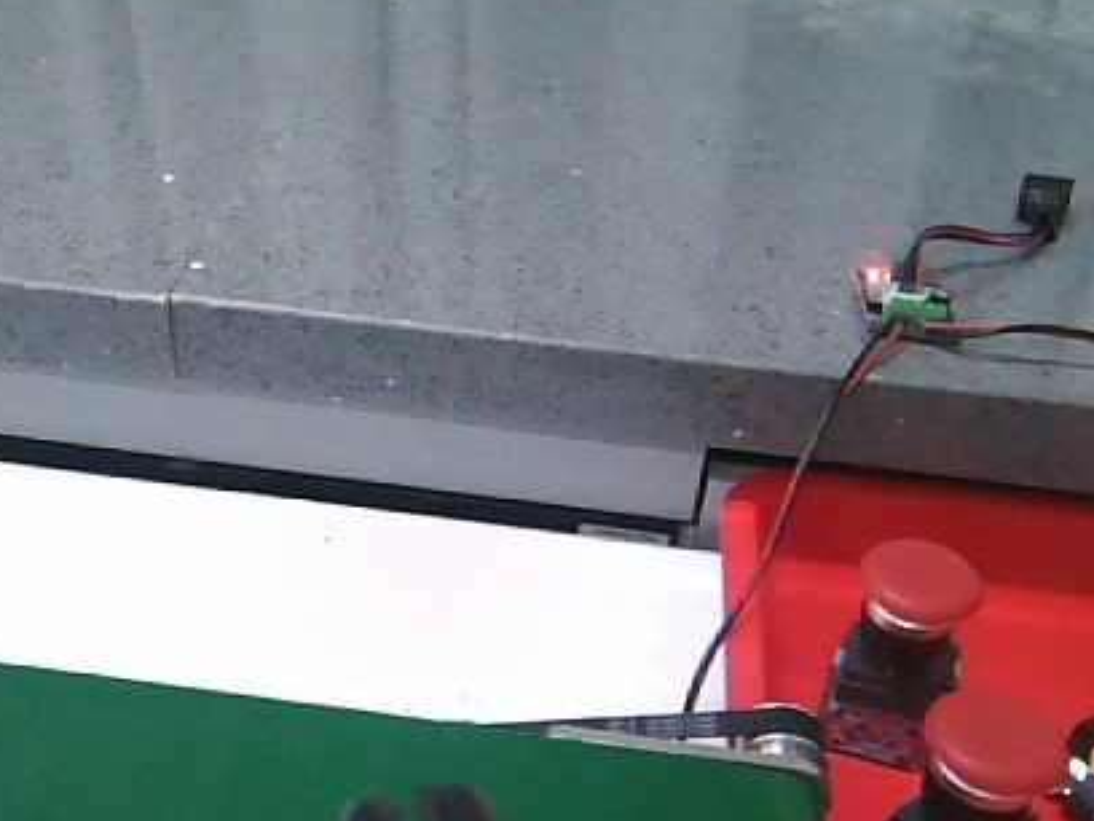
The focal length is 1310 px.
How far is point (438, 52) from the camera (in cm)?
74.4
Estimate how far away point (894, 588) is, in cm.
41.7
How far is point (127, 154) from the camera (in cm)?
62.1
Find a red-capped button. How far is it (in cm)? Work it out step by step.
Location: (921, 583)
Endpoints: (864, 586), (980, 586)
Apparent size = 980 − 864 = 116 px
Actual size ≈ 3.5 cm
Depth = focal length × actual size / apparent size = 1310 × 3.5 / 116 = 39.5 cm
